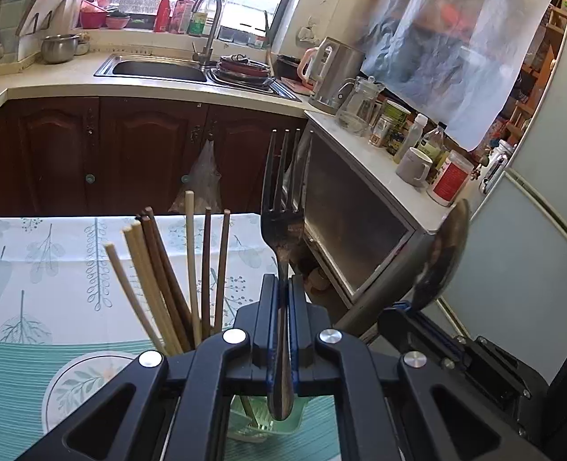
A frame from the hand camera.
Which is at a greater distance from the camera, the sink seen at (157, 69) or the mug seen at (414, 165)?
The sink.
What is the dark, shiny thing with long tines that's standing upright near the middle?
A fork
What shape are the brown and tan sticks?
They are long, thin and straight.
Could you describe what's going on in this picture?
A black gripper is holding a fork upright in a kitchen, above a pale green container with several brown and tan sticks in it. The container stands on a table with a leaf-patterned covering. Behind it are dark wooden cabinets and a counter crowded with kitchen items.
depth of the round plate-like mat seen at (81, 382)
0.235 m.
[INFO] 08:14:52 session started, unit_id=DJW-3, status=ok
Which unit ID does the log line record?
The log line records the unit ID DJW-3.
